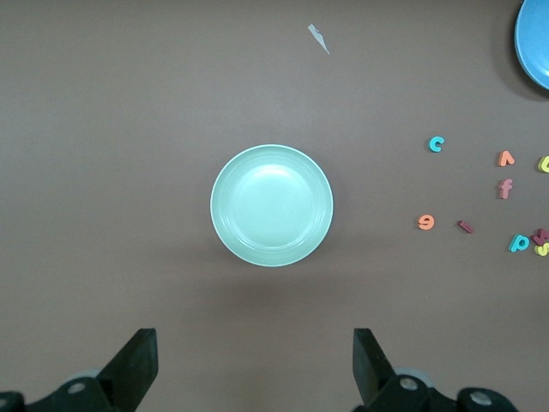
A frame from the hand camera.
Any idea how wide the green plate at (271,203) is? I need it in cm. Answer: approx. 19.6cm
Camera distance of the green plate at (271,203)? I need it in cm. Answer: approx. 55.3cm
